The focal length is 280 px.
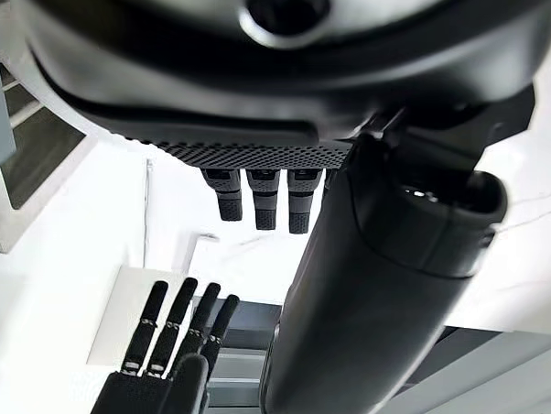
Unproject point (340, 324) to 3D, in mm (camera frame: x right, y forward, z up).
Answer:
(17, 70, -31)

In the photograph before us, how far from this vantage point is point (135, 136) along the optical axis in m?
0.07

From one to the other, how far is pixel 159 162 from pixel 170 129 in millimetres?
685

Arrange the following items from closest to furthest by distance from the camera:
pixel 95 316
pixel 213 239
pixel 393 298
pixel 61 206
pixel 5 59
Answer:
pixel 393 298 < pixel 5 59 < pixel 61 206 < pixel 95 316 < pixel 213 239

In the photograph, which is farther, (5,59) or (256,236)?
(256,236)

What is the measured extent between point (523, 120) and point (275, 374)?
0.10 metres

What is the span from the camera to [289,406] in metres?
0.09

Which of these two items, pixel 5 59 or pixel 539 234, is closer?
pixel 5 59

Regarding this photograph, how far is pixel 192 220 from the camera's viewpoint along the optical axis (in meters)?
0.82

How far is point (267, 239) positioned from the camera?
0.89 meters

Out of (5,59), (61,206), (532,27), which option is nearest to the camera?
(532,27)

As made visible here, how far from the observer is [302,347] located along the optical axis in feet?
0.26

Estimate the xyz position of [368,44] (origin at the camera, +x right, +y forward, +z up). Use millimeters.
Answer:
(15, 45, 25)

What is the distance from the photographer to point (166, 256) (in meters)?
0.90

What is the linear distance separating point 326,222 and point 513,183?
0.99m

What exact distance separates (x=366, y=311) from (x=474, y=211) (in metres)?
0.03

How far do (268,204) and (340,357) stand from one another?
11.2 centimetres

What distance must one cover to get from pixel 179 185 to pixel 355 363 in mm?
731

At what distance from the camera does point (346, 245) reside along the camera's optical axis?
6.0cm

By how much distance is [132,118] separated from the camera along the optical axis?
6.6cm

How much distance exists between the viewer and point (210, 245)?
0.89 meters

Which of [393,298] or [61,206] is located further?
[61,206]

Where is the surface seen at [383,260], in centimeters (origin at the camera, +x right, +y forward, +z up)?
(2.3, 5.7, -1.1)
